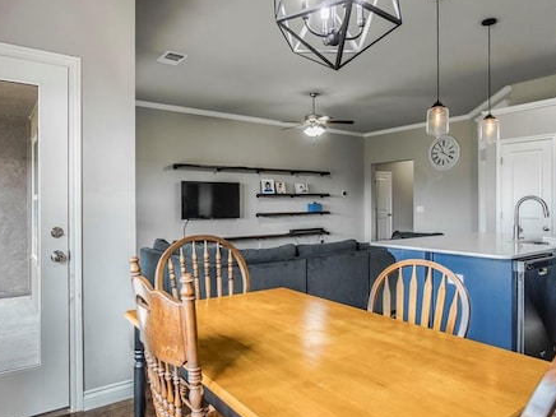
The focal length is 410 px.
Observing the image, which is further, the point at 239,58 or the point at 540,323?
the point at 239,58

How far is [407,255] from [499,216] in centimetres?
282

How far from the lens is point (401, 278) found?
1.94 meters

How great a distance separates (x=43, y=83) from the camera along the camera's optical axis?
7.68 feet

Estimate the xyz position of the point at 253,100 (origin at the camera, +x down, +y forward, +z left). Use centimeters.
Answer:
(-171, 644, 39)

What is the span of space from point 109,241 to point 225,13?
2.27m

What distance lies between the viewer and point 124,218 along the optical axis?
260 cm

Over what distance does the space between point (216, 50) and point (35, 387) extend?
11.5 ft

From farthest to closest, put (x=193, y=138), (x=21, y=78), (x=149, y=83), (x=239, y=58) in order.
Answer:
1. (x=193, y=138)
2. (x=149, y=83)
3. (x=239, y=58)
4. (x=21, y=78)

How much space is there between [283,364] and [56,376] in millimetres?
1830

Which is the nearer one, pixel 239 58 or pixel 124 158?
pixel 124 158

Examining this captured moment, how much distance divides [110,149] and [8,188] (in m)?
0.58

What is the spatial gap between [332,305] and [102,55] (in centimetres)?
203

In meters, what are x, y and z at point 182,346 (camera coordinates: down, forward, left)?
(0.32, 0.97, 0.22)

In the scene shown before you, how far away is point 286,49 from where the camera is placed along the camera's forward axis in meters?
4.42

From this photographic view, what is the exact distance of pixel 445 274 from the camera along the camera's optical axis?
1.63m

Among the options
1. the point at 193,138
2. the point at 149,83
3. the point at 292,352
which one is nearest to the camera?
the point at 292,352

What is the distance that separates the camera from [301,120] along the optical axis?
7.94 meters

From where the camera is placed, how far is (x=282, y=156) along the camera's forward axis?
7.96 meters

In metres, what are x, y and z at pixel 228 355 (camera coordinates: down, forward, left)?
(0.45, 1.27, 0.15)

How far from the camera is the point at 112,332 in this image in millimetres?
2563

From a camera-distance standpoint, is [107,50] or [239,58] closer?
[107,50]

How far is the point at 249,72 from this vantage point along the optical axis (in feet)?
16.8
